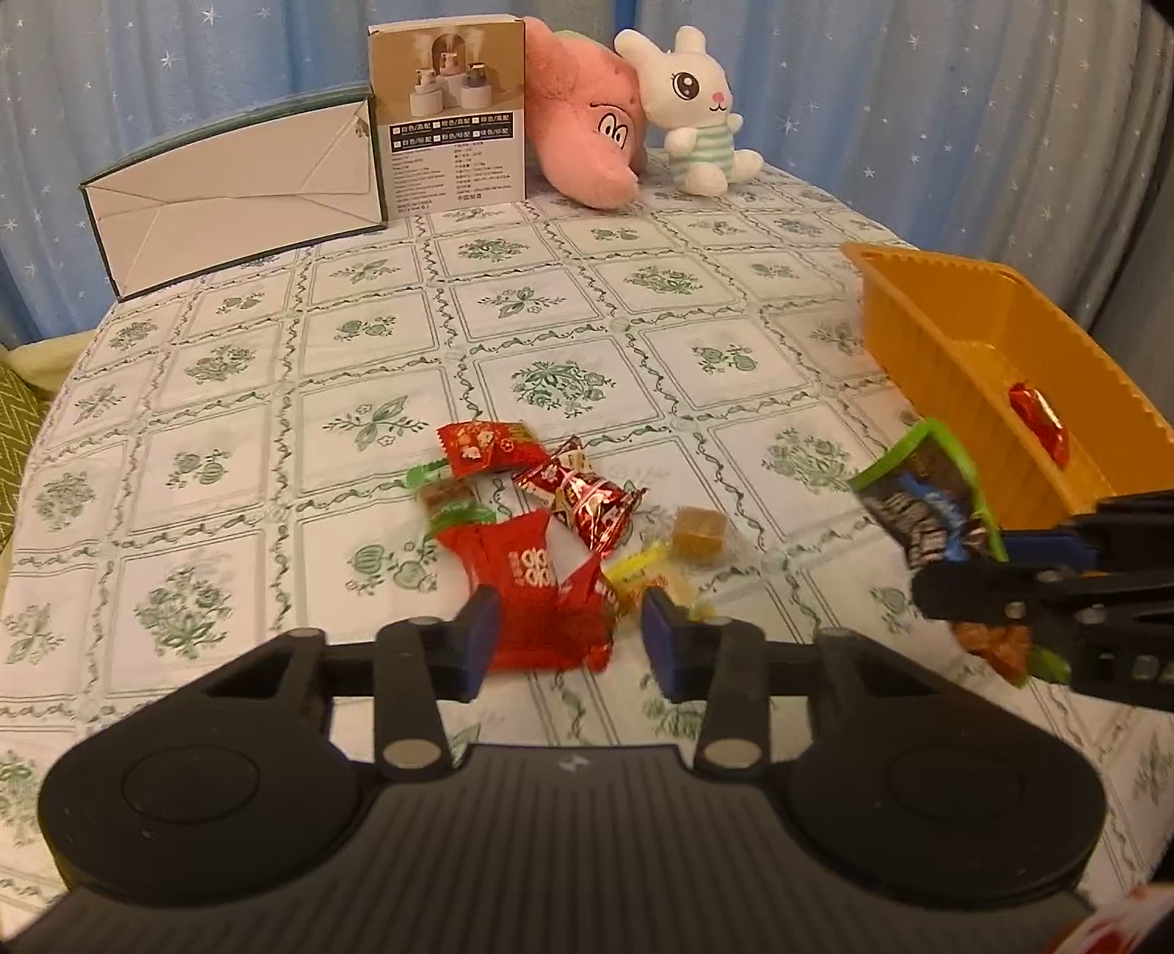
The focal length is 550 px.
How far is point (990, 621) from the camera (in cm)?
12.6
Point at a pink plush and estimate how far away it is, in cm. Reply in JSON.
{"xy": [588, 155], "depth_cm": 44.0}
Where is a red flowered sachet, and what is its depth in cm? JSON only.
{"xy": [489, 448], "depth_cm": 23.6}
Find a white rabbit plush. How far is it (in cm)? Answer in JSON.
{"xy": [694, 111], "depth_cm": 44.4}
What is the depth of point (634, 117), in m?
0.47
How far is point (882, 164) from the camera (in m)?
0.73
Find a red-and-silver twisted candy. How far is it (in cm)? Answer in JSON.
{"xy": [588, 496], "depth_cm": 22.4}
